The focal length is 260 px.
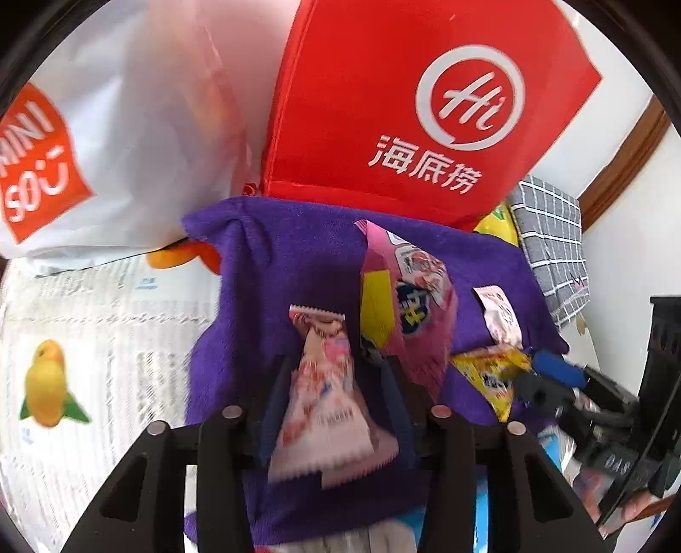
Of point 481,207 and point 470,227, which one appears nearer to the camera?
point 481,207

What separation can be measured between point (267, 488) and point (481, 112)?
0.805 ft

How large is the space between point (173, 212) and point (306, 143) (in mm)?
93

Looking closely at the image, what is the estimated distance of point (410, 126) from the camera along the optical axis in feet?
0.442

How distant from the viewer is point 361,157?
0.511 feet

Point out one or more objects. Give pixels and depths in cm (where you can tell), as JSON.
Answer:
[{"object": "pink-and-white candy packet", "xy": [324, 396], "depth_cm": 10.4}, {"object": "purple towel", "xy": [294, 247], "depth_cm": 18.7}, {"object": "red bag", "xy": [404, 106], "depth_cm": 12.1}, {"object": "large pink packet", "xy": [409, 306], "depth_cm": 12.5}, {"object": "white Miniso bag", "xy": [107, 141]}]

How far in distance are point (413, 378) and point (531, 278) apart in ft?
0.760

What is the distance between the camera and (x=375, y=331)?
138 millimetres

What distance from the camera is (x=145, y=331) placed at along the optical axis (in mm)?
133

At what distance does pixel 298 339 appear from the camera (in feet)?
0.533

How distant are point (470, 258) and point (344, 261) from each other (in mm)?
145

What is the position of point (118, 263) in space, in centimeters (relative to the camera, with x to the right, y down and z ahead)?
(-16.3, -2.4, 14.5)

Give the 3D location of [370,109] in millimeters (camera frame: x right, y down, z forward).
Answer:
(20, -107, 122)

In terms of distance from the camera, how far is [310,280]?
18.6 centimetres

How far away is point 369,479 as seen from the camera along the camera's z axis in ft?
0.379

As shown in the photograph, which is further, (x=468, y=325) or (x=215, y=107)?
(x=468, y=325)

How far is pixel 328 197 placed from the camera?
7.26 inches

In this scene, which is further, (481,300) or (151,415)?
(481,300)
